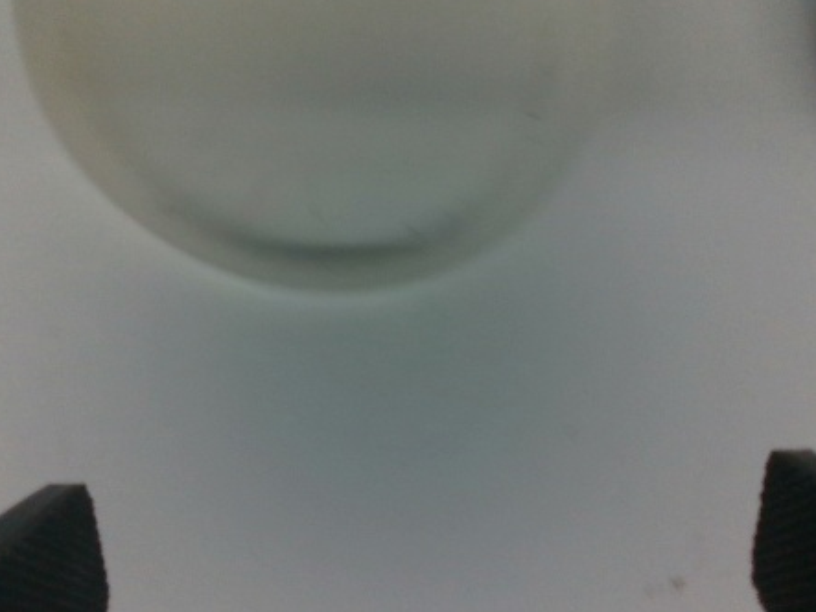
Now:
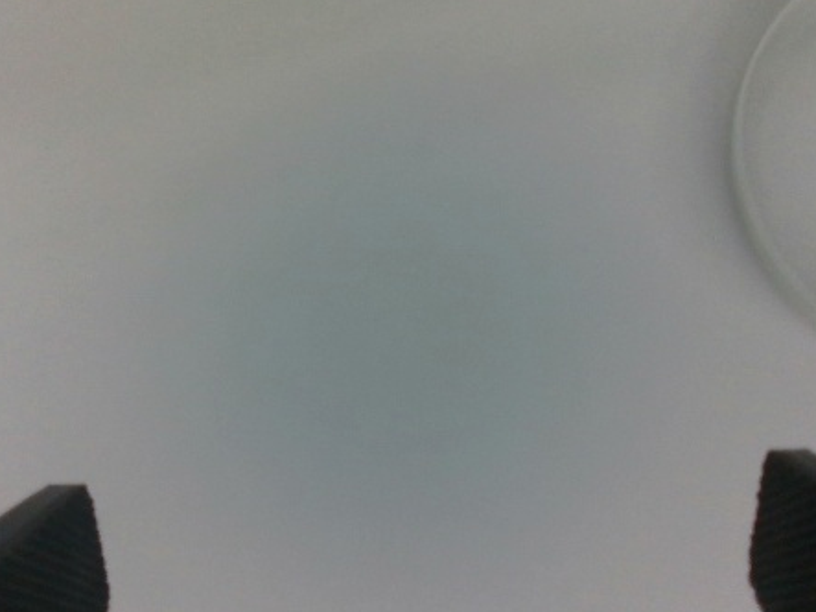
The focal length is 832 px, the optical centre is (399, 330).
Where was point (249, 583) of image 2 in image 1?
[154, 324]
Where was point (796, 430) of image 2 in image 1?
[815, 306]
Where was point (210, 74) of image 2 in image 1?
out of view
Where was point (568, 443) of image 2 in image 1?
[577, 258]
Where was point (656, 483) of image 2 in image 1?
[661, 326]
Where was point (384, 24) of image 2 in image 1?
out of view
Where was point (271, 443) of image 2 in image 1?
[223, 163]
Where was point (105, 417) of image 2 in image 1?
[1, 69]
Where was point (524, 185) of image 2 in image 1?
out of view
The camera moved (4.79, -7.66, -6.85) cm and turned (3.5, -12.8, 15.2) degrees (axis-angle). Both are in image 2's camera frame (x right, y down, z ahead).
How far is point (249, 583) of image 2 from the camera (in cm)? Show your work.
Same point in image 1: (154, 324)
Lens distortion: small
With the camera's turn undone = (154, 324) rotated by (-3.5, 12.8, -15.2) degrees = (357, 412)
Parallax in y = 412 - 583 = -171 px
Pixels from centre = 412 - 330 = 82 px
Depth = (focal length * move down - pixels from centre * move ahead) / parallax = (832 * (-7.66) - 82 * (-6.85)) / (-171) = (-6373.12 - (-561.7)) / (-171) = -5811.42 / (-171) = 34.0 cm
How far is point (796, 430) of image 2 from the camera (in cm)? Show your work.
Same point in image 1: (815, 306)
Lens distortion: small
With the camera's turn undone = (815, 306) rotated by (-3.5, 12.8, -15.2) degrees = (1058, 205)
Parallax in x = 1058 - 796 = 262 px
Pixels from centre = 1058 - 399 = 659 px
Depth = (focal length * move right - pixels from centre * move ahead) / parallax = (832 * 4.79 - 659 * (-6.85)) / 262 = (3985.28 - (-4514.15)) / 262 = 8499.43 / 262 = 32.4 cm
